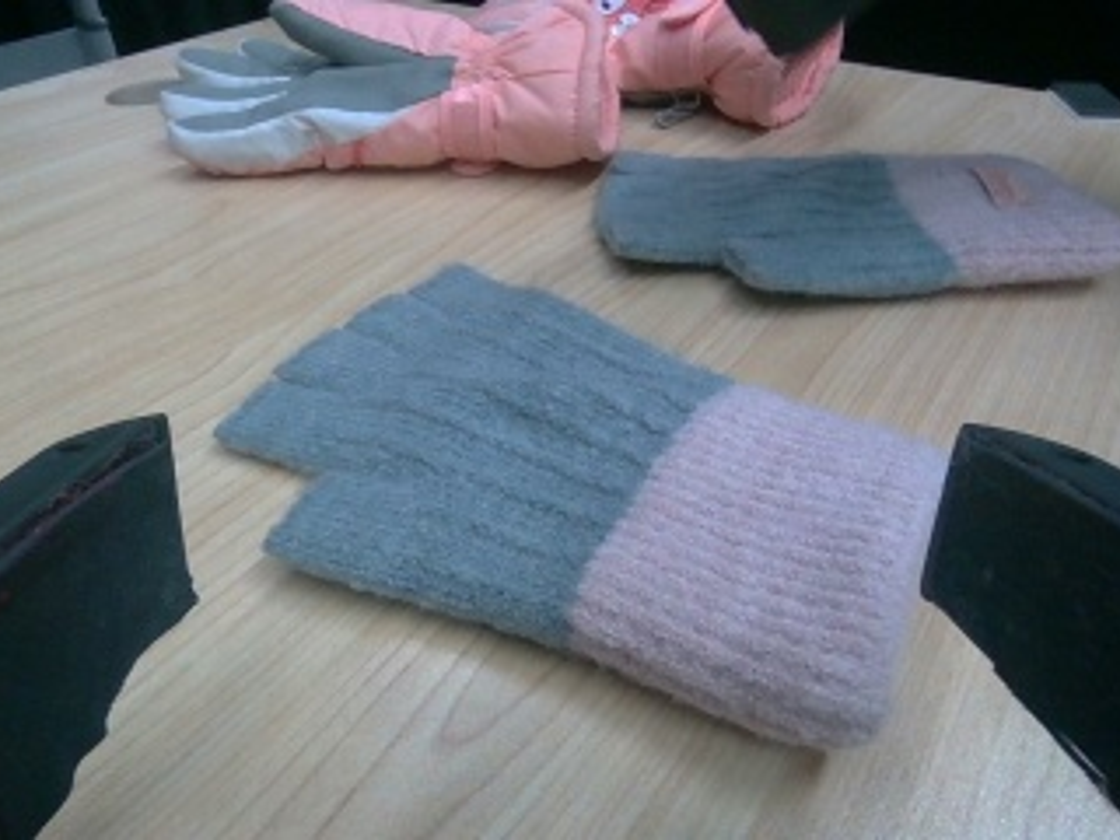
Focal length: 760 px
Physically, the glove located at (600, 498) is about 0.155 m in length.
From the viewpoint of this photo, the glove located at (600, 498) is 0.156 m away.
